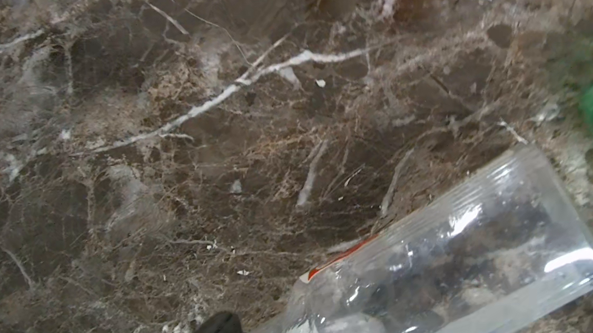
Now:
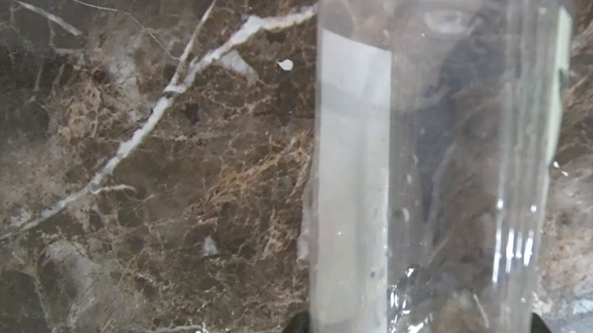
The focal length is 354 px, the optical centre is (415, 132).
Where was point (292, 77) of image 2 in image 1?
[323, 91]
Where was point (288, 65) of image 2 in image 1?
[322, 83]
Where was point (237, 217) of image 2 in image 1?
[262, 170]
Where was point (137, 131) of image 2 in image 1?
[208, 102]
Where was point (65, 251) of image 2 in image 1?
[122, 172]
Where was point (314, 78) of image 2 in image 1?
[336, 95]
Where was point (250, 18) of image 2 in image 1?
[305, 51]
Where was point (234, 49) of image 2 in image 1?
[290, 66]
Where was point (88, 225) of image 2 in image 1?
[148, 157]
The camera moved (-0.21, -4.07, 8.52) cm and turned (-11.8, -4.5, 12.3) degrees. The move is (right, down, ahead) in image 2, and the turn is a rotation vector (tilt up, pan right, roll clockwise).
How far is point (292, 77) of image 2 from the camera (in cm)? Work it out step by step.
Match in image 1: (323, 91)
Lens distortion: small
Without the rotation = (323, 91) rotated by (11.8, 4.5, -12.3) degrees = (334, 35)
Parallax in x = 334 - 292 = 42 px
Pixels from centre = 334 - 415 = -81 px
Depth = (focal length * move right - pixels from centre * move ahead) / parallax = (354 * (-0.21) - (-81) * 8.52) / 42 = (-74.34 - (-690.12)) / 42 = 615.78 / 42 = 14.7 cm
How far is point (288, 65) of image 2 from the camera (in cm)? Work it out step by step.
Match in image 1: (322, 83)
Lens distortion: small
Without the rotation = (322, 83) rotated by (11.8, 4.5, -12.3) degrees = (331, 27)
Parallax in x = 331 - 288 = 43 px
Pixels from centre = 331 - 415 = -84 px
Depth = (focal length * move right - pixels from centre * move ahead) / parallax = (354 * (-0.21) - (-84) * 8.52) / 43 = (-74.34 - (-715.68)) / 43 = 641.34 / 43 = 14.9 cm
